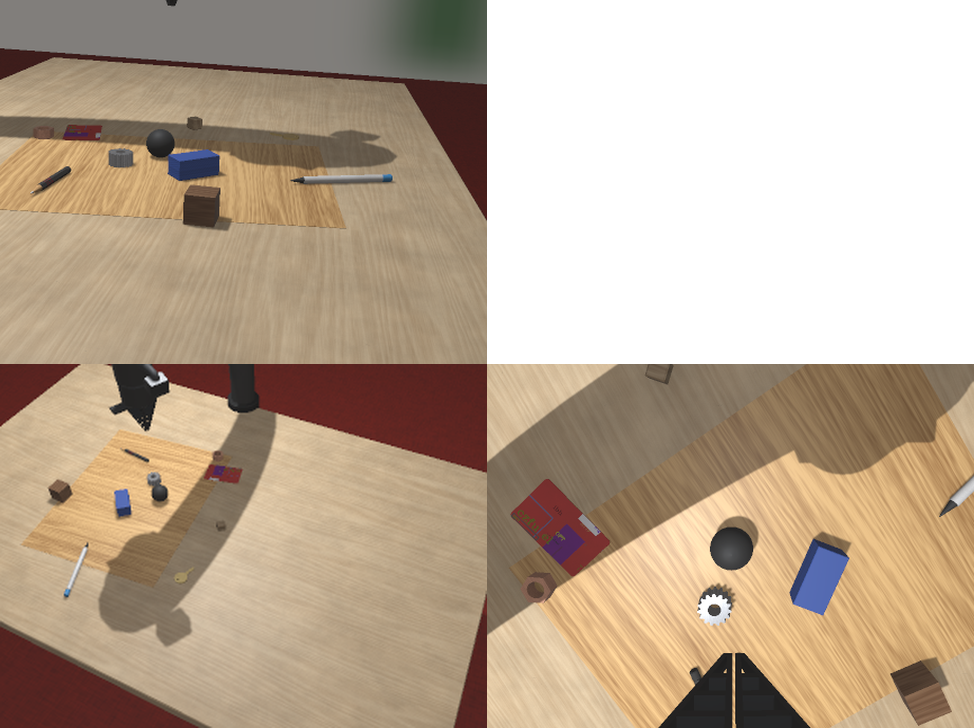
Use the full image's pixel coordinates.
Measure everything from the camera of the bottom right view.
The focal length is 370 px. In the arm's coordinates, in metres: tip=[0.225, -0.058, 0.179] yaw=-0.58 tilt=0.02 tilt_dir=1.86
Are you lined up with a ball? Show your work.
Ball: pixel (731, 547)
Going straight down, the gripper lands at: (737, 542)
Gap right in the picture ≈ -0.005 m
Gap up in the picture ≈ -0.005 m
Picture right, in the arm's axes = (cos(yaw), sin(yaw)) = (cos(-0.58), sin(-0.58)) = (0.836, -0.548)
Picture up, in the arm's axes = (-sin(yaw), cos(yaw)) = (0.548, 0.836)
Move = gap right × picture right + gap up × picture up = -0.005 × (0.836, -0.548) + (-0.005) × (0.548, 0.836) = (-0.007, -0.001) m
Goal = tip + move = (0.225, -0.058) + (-0.007, -0.001) = (0.218, -0.059) m
Length of the move = √((-0.007)² + (-0.001)²) = 0.007 m
Lined up (within 0.02 m)? 0.007 < 0.02, so yes
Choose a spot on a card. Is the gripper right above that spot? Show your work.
Card: pixel (560, 528)
Going straight down, the gripper lands at: (737, 542)
Gap right in the picture ≈ -0.172 m
Gap up in the picture ≈ 0.004 m
Picture right, in the arm's axes = (cos(yaw), sin(yaw)) = (cos(-0.58), sin(-0.58)) = (0.836, -0.548)
Picture up, in the arm's axes = (-sin(yaw), cos(yaw)) = (0.548, 0.836)
Move = gap right × picture right + gap up × picture up = -0.172 × (0.836, -0.548) + 0.004 × (0.548, 0.836) = (-0.142, 0.098) m
Goal = tip + move = (0.225, -0.058) + (-0.142, 0.098) = (0.083, 0.040) m
Length of the move = √((-0.142)² + 0.098²) = 0.173 m
Lined up (within 0.02 m)? 0.173 ≥ 0.02, so no
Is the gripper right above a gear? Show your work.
Gear: pixel (714, 612)
Going straight down, the gripper lands at: (737, 542)
Gap right in the picture ≈ -0.023 m
Gap up in the picture ≈ -0.078 m
Picture right, in the arm's axes = (cos(yaw), sin(yaw)) = (cos(-0.58), sin(-0.58)) = (0.836, -0.548)
Picture up, in the arm's axes = (-sin(yaw), cos(yaw)) = (0.548, 0.836)
Move = gap right × picture right + gap up × picture up = -0.023 × (0.836, -0.548) + (-0.078) × (0.548, 0.836) = (-0.062, -0.053) m
Goal = tip + move = (0.225, -0.058) + (-0.062, -0.053) = (0.163, -0.111) m
Length of the move = √((-0.062)² + (-0.053)²) = 0.082 m
Lined up (within 0.02 m)? 0.082 ≥ 0.02, so no
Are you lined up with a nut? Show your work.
Nut: pixel (531, 590)
Going straight down, the gripper lands at: (737, 542)
Gap right in the picture ≈ -0.203 m
Gap up in the picture ≈ -0.057 m
Picture right, in the arm's axes = (cos(yaw), sin(yaw)) = (cos(-0.58), sin(-0.58)) = (0.836, -0.548)
Picture up, in the arm's axes = (-sin(yaw), cos(yaw)) = (0.548, 0.836)
Move = gap right × picture right + gap up × picture up = -0.203 × (0.836, -0.548) + (-0.057) × (0.548, 0.836) = (-0.201, 0.064) m
Goal = tip + move = (0.225, -0.058) + (-0.201, 0.064) = (0.024, 0.006) m
Length of the move = √((-0.201)² + 0.064²) = 0.211 m
Lined up (within 0.02 m)? 0.211 ≥ 0.02, so no
